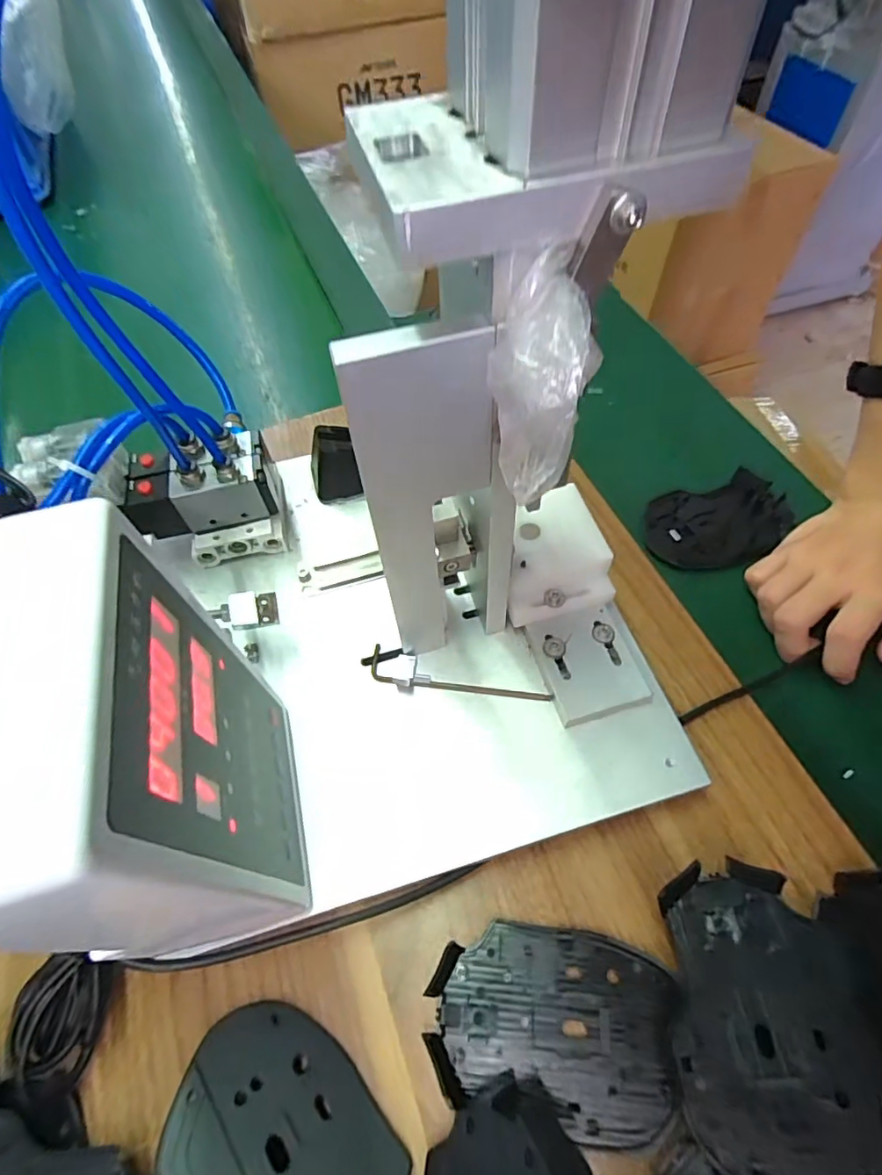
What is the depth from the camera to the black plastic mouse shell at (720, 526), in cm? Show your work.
Edges: (647, 550), (787, 502)
Actual span across the view ≈ 11.2 cm
Apparent span = √((787 - 647)² + (550 - 502)²) = 148 px
Focal length ≈ 560 px
Distance = focal length × actual span / apparent span = 560 × 11.2 / 148 = 42.4 cm
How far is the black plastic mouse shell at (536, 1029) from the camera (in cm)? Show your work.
Edges: (423, 1035), (670, 1035)
Actual span across the view ≈ 11.2 cm
Apparent span = 670 - 423 = 247 px
Distance = focal length × actual span / apparent span = 560 × 11.2 / 247 = 25.4 cm
